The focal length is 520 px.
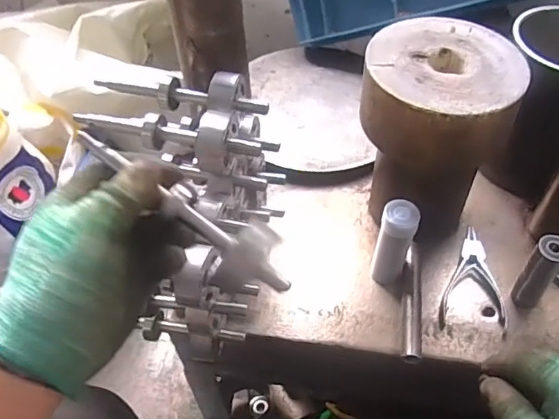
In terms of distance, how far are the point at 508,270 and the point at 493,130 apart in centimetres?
20.3

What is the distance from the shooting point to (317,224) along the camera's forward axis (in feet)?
2.119

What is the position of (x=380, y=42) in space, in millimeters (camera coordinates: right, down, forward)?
(98, -158, 494)

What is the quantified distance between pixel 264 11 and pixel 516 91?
787 millimetres

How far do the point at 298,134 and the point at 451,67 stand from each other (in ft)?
0.856

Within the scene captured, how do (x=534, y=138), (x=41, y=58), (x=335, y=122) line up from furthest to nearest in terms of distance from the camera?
(x=41, y=58), (x=335, y=122), (x=534, y=138)

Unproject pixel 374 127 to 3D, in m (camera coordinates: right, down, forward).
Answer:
(0.091, -0.077, 0.491)

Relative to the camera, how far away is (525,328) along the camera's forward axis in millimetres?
538

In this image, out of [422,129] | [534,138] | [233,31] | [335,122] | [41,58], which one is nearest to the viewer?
[422,129]

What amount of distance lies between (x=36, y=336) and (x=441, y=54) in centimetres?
40.8

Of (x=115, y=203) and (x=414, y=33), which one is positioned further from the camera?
(x=414, y=33)

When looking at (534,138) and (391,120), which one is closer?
(391,120)

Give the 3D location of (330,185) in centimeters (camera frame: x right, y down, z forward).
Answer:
(6.8, -3.1, 67.2)

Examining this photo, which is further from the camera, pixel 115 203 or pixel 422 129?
pixel 422 129

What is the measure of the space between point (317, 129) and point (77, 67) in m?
0.462

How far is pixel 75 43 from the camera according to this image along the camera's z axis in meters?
0.930

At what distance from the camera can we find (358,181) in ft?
2.189

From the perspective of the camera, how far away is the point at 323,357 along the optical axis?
35.99 inches

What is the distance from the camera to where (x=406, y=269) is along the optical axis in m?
0.565

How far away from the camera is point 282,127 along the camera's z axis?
0.718 metres

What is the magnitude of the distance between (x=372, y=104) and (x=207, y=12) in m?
0.163

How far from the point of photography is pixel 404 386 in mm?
884

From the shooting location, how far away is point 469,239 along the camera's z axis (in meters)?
0.594
